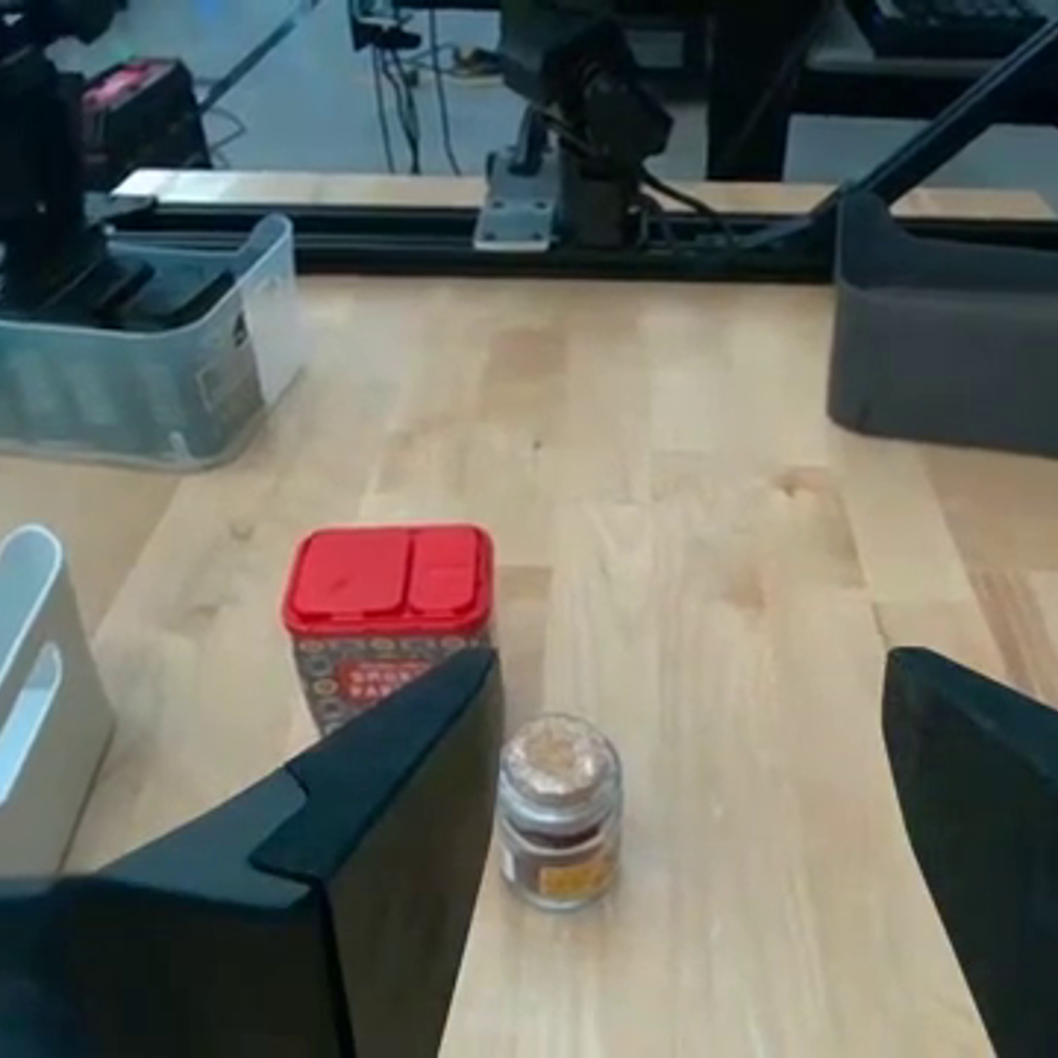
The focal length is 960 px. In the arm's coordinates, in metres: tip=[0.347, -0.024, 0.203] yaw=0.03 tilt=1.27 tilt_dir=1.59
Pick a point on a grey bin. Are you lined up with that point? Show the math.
Grey bin: pixel (1021, 351)
Going straight down, the gripper lands: below the picture
Offset right in the picture ≈ 0.197 m
Offset up in the picture ≈ 0.346 m
Picture right, in the arm's axes = (cos(yaw), sin(yaw)) = (cos(0.03), sin(0.03)) = (1.000, 0.030)
Picture up, in the arm's axes = (-sin(yaw), cos(yaw)) = (-0.030, 1.000)
Move = offset right × picture right + offset up × picture up = 0.197 × (1.000, 0.030) + 0.346 × (-0.030, 1.000) = (0.187, 0.352) m
New position = tip + move = (0.347, -0.024) + (0.187, 0.352) = (0.534, 0.328) m
Distance to move = √(0.187² + 0.352²) = 0.399 m
Lined up (within 0.02 m)? 0.399 ≥ 0.02, so no
